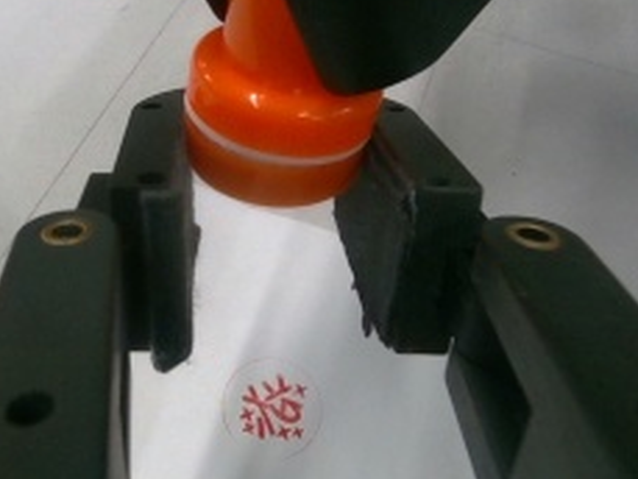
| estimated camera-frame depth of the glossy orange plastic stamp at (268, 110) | 7.7 centimeters. |
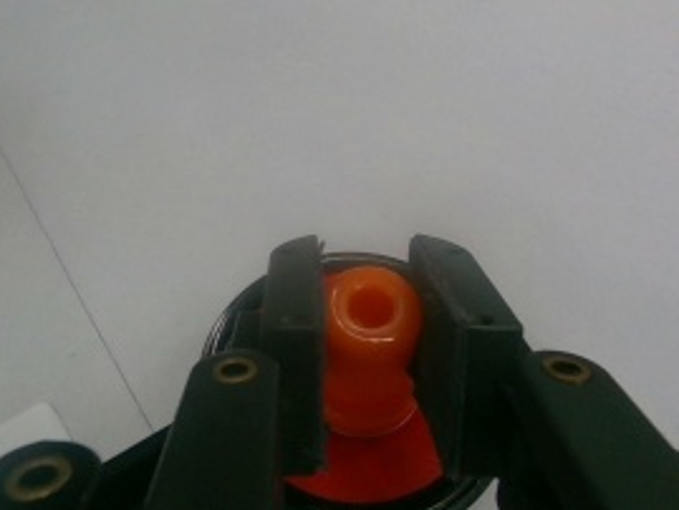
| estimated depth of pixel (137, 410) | 12.6 centimeters. |
